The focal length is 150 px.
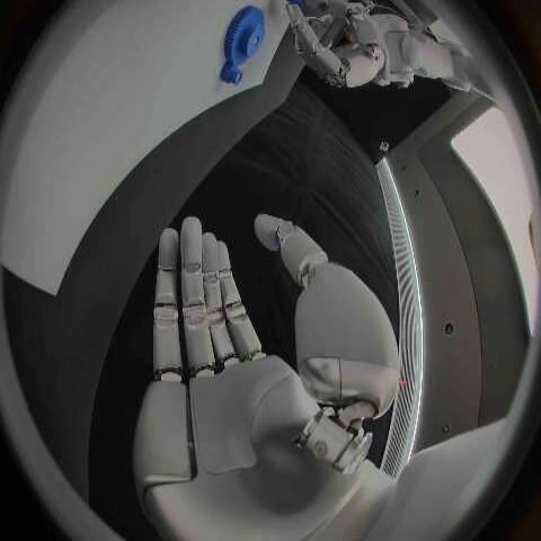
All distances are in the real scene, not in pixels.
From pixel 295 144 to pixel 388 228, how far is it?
1.41 metres

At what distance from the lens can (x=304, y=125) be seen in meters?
1.04

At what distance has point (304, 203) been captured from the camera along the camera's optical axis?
76.6cm

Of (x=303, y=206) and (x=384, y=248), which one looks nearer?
(x=303, y=206)

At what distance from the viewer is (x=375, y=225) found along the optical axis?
1.23 meters

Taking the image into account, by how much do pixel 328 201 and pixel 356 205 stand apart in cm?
42.5

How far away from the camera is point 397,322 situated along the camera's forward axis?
1.04 metres

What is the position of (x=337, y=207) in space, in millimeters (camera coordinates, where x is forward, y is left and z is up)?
(930, -479, 332)

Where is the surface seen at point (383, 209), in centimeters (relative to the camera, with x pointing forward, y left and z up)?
(153.0, -148.9, 61.1)

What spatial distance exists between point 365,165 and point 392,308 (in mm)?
1547

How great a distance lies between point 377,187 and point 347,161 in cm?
74.1

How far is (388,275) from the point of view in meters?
1.13

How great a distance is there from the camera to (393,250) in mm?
1381

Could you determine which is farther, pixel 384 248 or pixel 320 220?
pixel 384 248

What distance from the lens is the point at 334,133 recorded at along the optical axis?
52.65 inches

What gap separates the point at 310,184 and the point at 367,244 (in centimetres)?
63.4

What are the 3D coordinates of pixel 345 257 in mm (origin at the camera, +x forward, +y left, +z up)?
(841, -474, 54)

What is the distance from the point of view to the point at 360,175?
136.3 cm

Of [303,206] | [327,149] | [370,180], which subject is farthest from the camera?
[370,180]

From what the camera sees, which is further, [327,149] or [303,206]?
[327,149]

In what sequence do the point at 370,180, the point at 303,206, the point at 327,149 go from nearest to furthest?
1. the point at 303,206
2. the point at 327,149
3. the point at 370,180

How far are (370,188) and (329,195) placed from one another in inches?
39.58

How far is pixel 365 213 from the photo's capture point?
1165mm
